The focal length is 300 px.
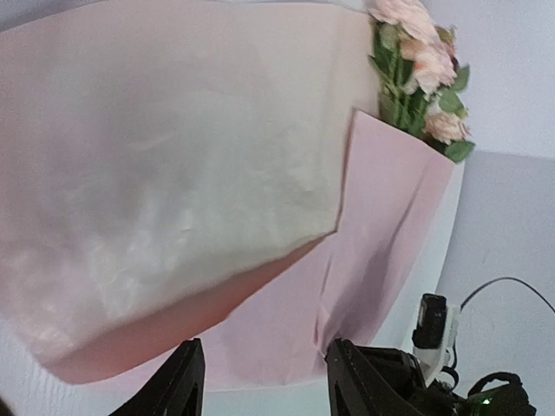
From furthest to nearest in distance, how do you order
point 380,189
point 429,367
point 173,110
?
point 380,189
point 429,367
point 173,110

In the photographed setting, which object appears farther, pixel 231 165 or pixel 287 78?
pixel 287 78

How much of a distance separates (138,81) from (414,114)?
0.979 feet

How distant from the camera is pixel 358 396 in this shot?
0.207 feet

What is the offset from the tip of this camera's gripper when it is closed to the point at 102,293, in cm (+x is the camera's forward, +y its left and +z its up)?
(4.2, 9.0, 0.3)

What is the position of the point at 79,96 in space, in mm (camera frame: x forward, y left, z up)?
(114, 91, 50)

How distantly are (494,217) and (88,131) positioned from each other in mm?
872

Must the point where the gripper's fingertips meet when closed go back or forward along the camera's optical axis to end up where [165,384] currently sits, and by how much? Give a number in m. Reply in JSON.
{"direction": "back", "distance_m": 0.030}

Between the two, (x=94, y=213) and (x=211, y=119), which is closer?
(x=94, y=213)

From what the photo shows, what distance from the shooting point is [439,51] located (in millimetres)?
267

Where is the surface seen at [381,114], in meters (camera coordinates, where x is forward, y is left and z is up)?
(0.303, -0.124, 0.098)

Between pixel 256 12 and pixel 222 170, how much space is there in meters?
0.113

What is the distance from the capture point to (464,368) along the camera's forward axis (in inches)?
21.96

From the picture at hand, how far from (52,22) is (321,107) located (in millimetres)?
200

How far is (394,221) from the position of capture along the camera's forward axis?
347 millimetres

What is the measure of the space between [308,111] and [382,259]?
8.69 inches

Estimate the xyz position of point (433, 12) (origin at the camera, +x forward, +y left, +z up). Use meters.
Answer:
(0.387, -0.285, 0.332)

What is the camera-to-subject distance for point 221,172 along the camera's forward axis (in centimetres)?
17.7

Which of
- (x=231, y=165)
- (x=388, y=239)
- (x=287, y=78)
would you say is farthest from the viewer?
(x=388, y=239)

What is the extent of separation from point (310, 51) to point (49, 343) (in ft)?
0.876

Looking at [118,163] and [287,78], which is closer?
[118,163]

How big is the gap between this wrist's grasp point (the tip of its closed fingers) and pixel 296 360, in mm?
202

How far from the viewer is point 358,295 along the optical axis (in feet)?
1.053

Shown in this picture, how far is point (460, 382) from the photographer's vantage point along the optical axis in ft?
1.795

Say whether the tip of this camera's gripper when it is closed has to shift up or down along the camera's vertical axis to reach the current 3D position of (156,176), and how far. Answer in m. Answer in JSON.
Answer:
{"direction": "up", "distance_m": 0.066}

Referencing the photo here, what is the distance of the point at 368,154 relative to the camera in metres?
0.289

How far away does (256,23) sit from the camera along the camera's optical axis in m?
0.176
